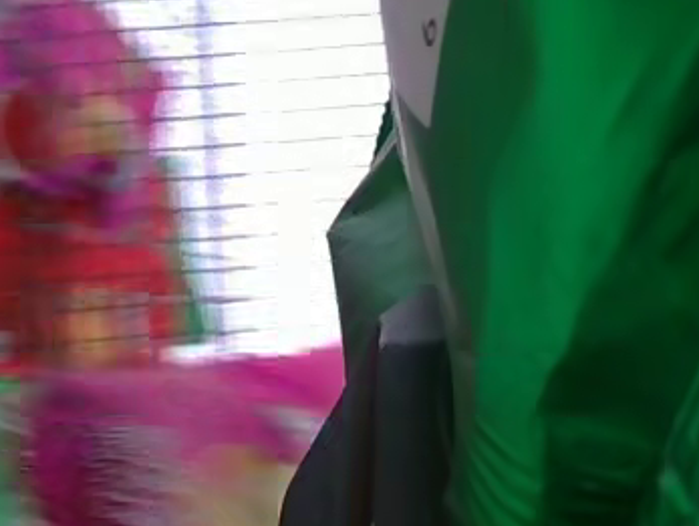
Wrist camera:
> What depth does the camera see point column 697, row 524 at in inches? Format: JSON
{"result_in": 2.1}
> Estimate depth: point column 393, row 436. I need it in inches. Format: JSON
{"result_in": 2.7}
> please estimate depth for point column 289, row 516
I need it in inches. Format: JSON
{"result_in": 2.9}
